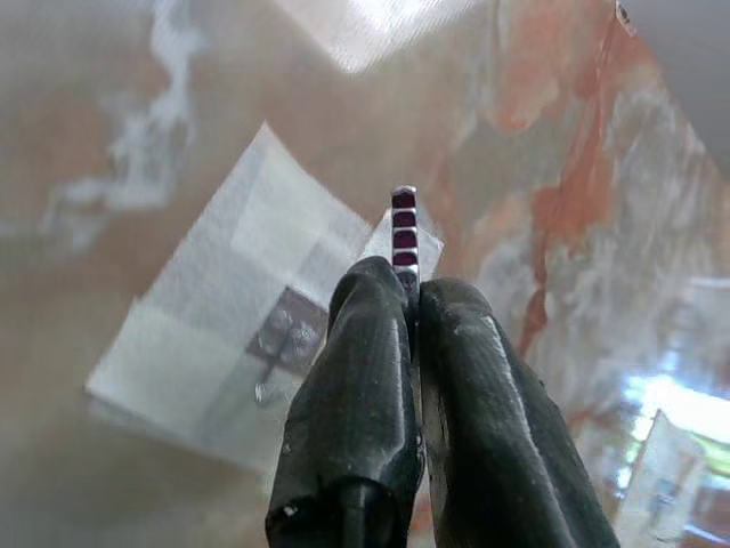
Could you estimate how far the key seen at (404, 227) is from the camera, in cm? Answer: 11.4 cm
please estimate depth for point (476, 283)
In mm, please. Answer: 192 mm
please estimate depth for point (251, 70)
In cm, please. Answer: 13.0 cm
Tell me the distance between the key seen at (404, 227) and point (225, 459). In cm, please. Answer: 9.3 cm
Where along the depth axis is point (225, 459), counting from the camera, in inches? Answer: 5.7 in
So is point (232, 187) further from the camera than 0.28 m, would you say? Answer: No
